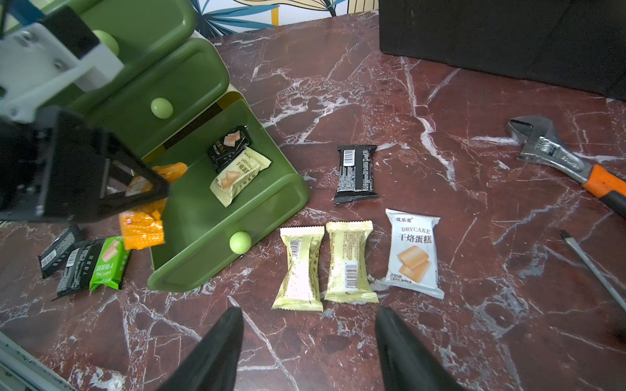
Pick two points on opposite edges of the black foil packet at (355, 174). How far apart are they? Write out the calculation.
True span ≈ 7.4 cm
Edge pixels: (354, 145), (356, 200)
Span in the image = √((356 - 354)² + (200 - 145)²) = 55 px
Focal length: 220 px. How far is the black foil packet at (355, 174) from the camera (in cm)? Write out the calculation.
Depth = focal length × true span / span in the image = 220 × 7.4 / 55 = 29.6 cm
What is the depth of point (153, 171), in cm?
20.5
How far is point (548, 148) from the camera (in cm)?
23.7
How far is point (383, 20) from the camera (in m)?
0.346
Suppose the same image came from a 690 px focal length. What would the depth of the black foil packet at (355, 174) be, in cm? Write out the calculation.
Depth = focal length × true span / span in the image = 690 × 7.4 / 55 = 92.8 cm
